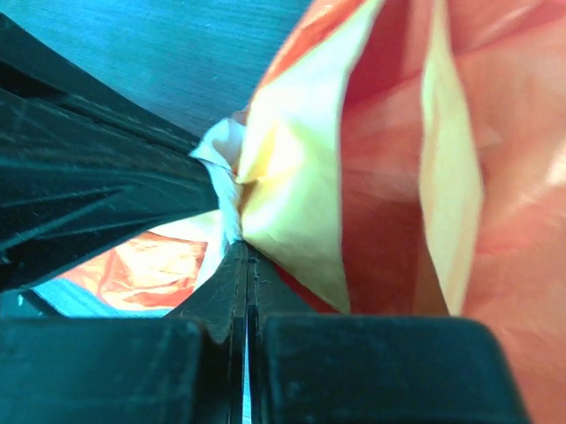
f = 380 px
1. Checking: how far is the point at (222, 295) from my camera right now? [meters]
0.093 meters
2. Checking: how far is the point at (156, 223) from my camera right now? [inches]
4.8 inches
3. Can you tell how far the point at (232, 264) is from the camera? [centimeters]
11.9 centimeters
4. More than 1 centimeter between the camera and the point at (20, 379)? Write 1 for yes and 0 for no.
1
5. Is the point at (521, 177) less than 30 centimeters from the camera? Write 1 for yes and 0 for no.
1
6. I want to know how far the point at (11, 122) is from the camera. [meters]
0.072 meters
